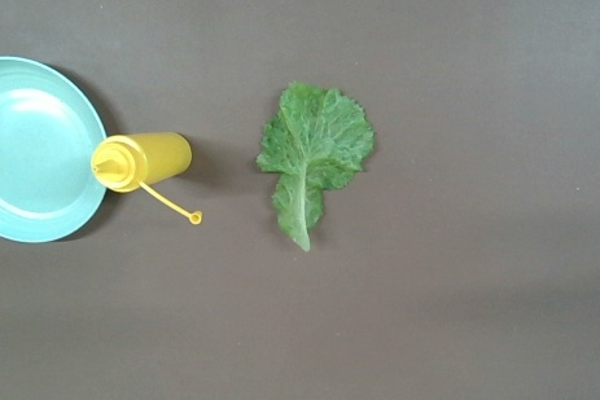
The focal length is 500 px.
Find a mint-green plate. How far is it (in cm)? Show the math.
Position in the image: (16, 132)
Edges: (17, 57), (17, 240)
Size in the image = 240 - 57 = 183 px
Actual size ≈ 19.9 cm
Depth = focal length * actual size / size in the image = 500 * 19.9 / 183 = 54.4 cm
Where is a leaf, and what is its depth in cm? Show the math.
Position in the image: (318, 141)
Edges: (273, 204), (346, 96)
Size in the image = sqrt((346 - 273)^2 + (204 - 96)^2) = 130 px
Actual size ≈ 13.6 cm
Depth = focal length * actual size / size in the image = 500 * 13.6 / 130 = 52.3 cm
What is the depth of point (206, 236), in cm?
57.8
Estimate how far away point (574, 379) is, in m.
0.595
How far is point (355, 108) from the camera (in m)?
0.526
